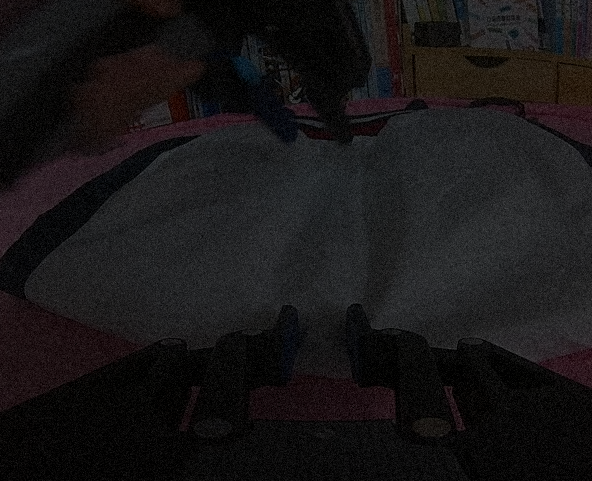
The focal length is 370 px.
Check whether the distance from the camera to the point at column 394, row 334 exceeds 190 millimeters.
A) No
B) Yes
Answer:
A)
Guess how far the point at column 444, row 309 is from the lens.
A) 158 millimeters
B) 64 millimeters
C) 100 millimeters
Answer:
A)
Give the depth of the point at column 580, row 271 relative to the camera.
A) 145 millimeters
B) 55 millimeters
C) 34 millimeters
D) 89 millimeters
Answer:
A)
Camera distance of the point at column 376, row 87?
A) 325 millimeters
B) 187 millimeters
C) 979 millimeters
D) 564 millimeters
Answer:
D)
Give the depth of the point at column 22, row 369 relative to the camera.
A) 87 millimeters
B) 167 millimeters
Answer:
B)
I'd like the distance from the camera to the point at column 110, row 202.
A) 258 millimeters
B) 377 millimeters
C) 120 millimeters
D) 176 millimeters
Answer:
A)
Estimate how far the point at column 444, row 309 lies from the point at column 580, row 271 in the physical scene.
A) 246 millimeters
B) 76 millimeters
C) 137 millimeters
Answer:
B)
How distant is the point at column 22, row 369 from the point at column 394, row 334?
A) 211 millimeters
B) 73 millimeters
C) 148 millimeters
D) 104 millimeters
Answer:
A)
